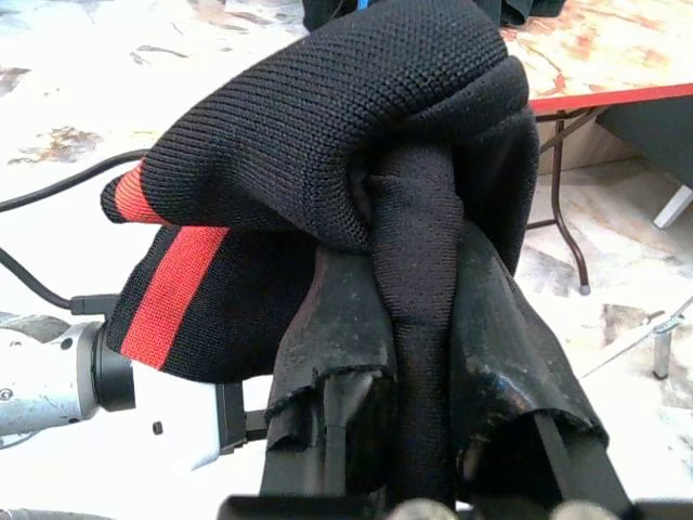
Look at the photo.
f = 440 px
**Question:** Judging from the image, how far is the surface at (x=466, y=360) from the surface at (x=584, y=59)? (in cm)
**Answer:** 75.9 cm

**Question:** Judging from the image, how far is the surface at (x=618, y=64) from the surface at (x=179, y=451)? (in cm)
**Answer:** 77.2 cm

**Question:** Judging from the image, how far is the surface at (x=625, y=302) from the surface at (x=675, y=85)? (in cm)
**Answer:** 73.4 cm

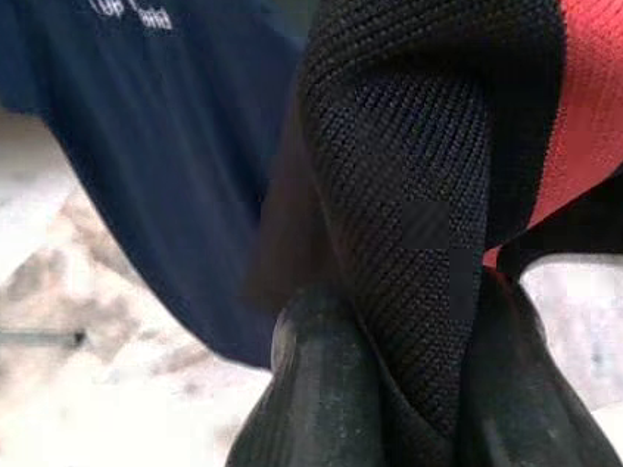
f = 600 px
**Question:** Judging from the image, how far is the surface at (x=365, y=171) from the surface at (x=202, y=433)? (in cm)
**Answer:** 84.9 cm

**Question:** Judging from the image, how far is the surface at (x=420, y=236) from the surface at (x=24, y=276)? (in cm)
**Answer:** 115.9 cm

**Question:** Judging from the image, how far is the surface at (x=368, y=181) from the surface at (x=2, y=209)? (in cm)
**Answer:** 132.5 cm

